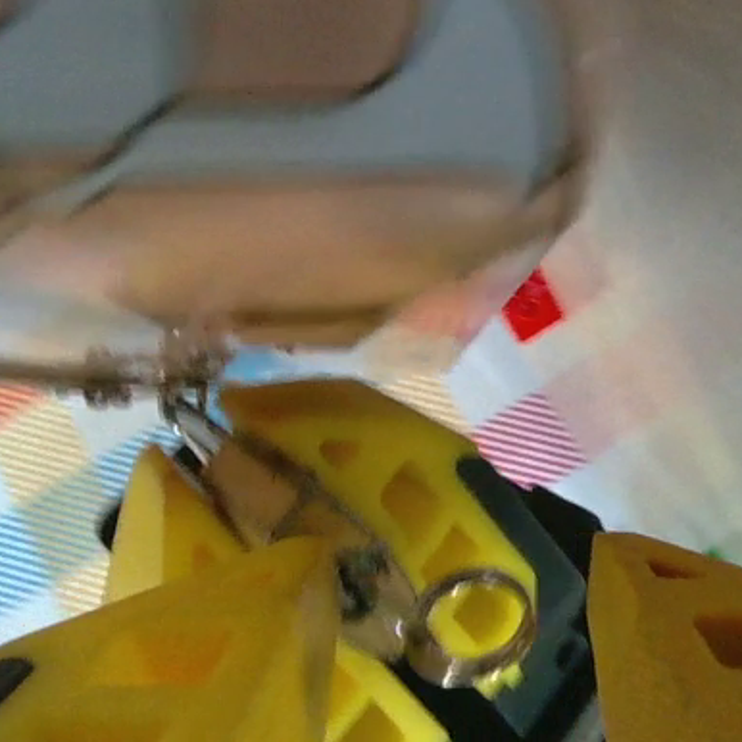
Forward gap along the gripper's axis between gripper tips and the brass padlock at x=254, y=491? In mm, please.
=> About 11 millimetres.
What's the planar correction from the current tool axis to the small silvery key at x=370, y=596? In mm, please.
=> Left 12 millimetres, then down 7 millimetres.
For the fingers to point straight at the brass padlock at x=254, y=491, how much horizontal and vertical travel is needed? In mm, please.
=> Left 27 millimetres, then up 4 millimetres.
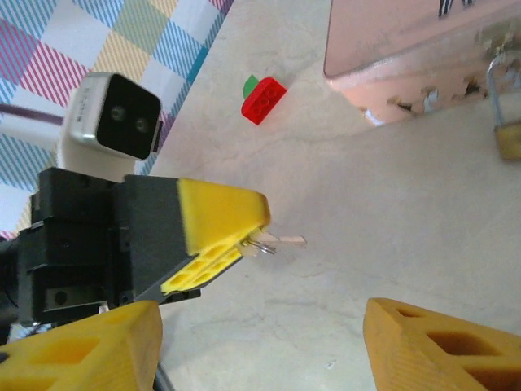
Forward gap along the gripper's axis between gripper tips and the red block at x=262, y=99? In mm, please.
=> About 383 millimetres.
